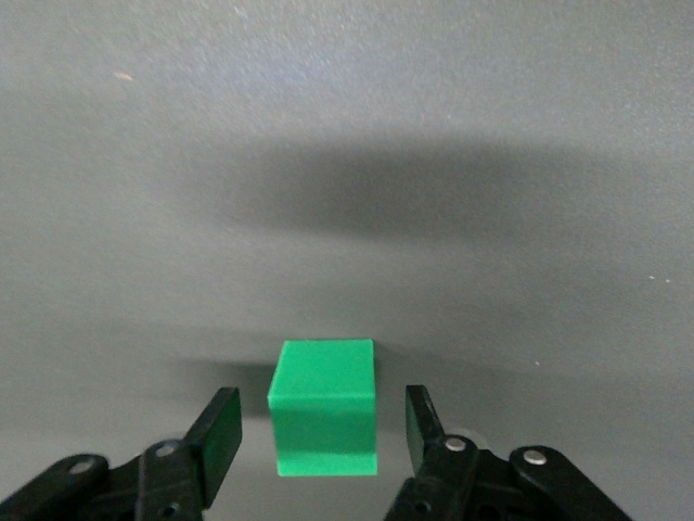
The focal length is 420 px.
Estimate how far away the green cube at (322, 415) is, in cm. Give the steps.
True span ≈ 4.6 cm
Endpoints: (321, 339), (323, 474)
Span in pixels = √((323 − 321)² + (474 − 339)²) = 135 px
Distance from the camera = focal length × true span / span in pixels = 420 × 4.6 / 135 = 14.3 cm
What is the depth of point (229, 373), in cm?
16.5
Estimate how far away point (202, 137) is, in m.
0.14
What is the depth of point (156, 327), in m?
0.16
